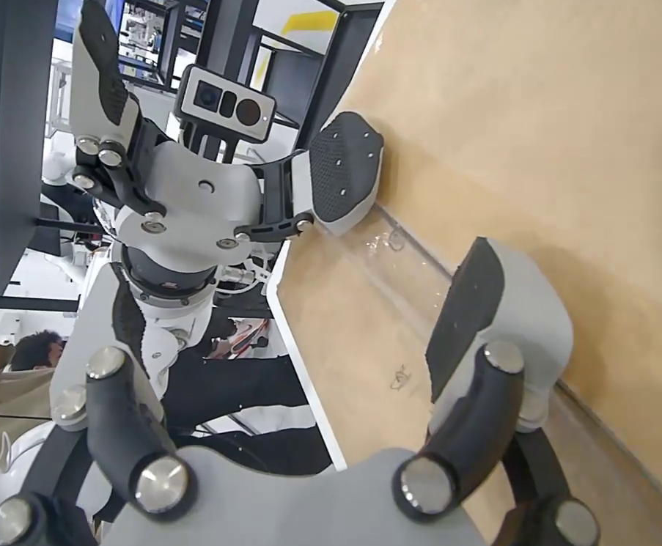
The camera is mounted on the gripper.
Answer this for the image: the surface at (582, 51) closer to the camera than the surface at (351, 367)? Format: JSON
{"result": true}
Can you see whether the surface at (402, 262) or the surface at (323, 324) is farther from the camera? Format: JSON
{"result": "surface at (323, 324)"}
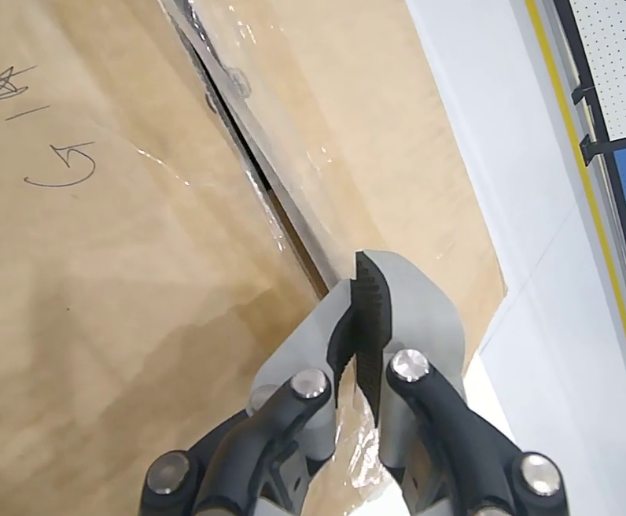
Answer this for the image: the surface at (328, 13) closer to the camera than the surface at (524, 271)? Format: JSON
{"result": true}
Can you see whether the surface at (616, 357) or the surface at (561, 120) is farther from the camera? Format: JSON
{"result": "surface at (616, 357)"}
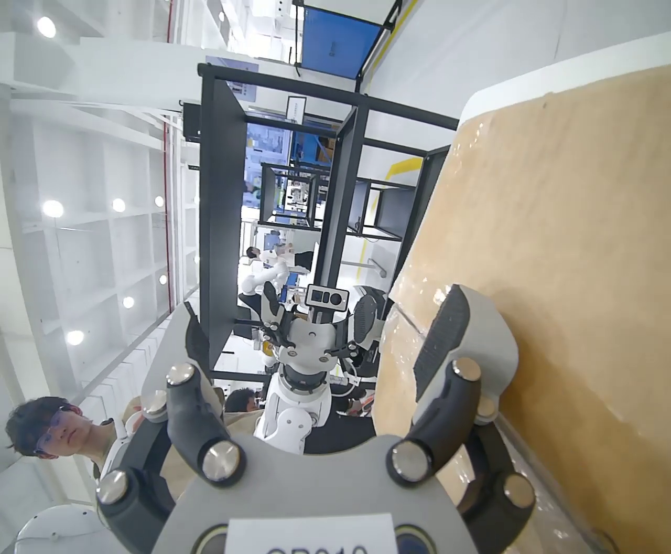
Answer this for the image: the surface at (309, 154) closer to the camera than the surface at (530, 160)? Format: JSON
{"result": false}
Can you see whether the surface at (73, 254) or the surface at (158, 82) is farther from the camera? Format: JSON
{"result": "surface at (73, 254)"}
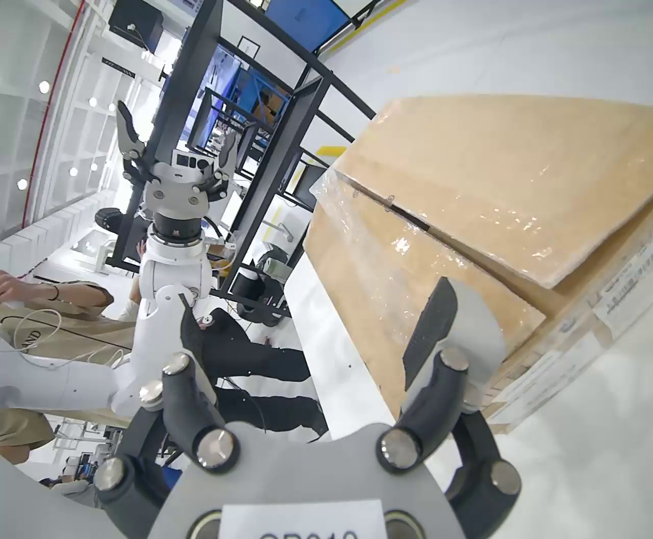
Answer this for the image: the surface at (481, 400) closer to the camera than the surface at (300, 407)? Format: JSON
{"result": true}
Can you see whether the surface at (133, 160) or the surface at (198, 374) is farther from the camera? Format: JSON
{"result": "surface at (133, 160)"}
